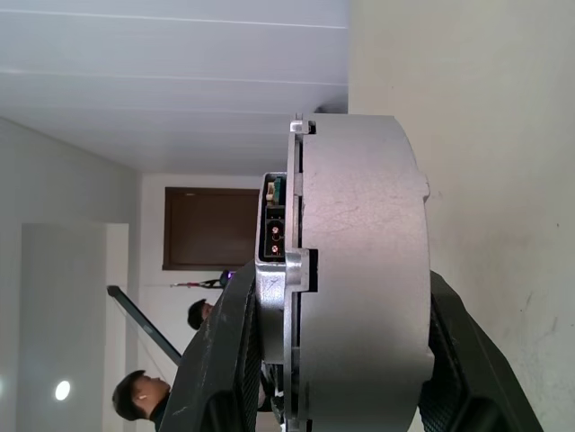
[INFO] the surface at 561,327 observed depth (centimetres): 17.9
[INFO] the surface at 331,238 depth from viewpoint (centimetres): 6.8
[INFO] the surface at 334,280 z distance from camera (centimetres): 6.7
[INFO] d(the surface at 358,243, the surface at 274,296) (centimetres): 2.2
[INFO] the surface at 358,243 distance to camera (centimetres): 6.9
[INFO] camera-to-surface at 288,298 distance (centimetres): 6.8
[INFO] distance camera to the surface at 274,296 (centimetres): 7.6
[INFO] distance from the surface at 288,298 to the surface at 561,327 (centimetres): 18.4
